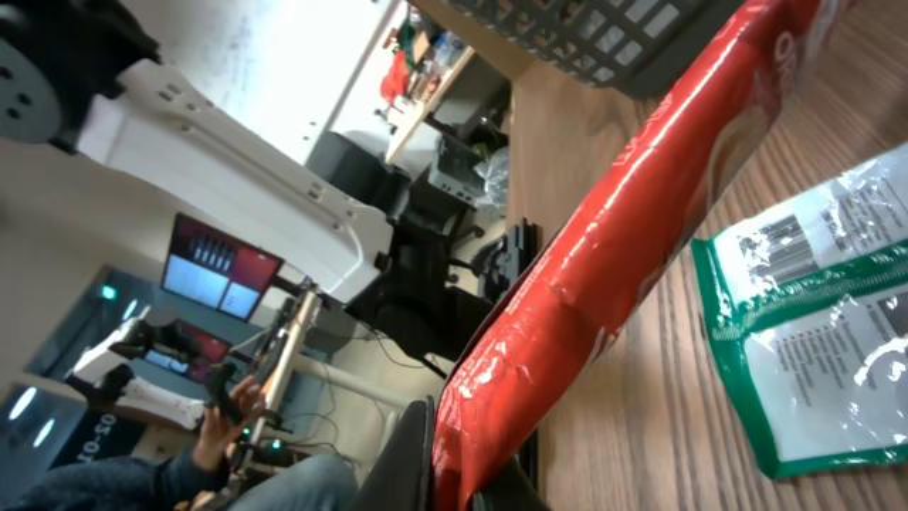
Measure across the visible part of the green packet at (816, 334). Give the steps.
Real span ≈ 13.2 cm
Edges: (799, 195), (834, 467)
Apparent span = √((834 − 799)² + (467 − 195)²) = 274 px
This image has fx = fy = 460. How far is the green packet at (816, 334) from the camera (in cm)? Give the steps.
Depth = focal length × real span ÷ apparent span = 460 × 13.2 ÷ 274 = 22.2 cm
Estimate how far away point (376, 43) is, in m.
2.316
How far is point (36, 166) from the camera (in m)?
2.822
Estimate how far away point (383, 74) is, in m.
2.275
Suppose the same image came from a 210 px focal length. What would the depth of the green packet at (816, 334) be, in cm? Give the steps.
Depth = focal length × real span ÷ apparent span = 210 × 13.2 ÷ 274 = 10.1 cm
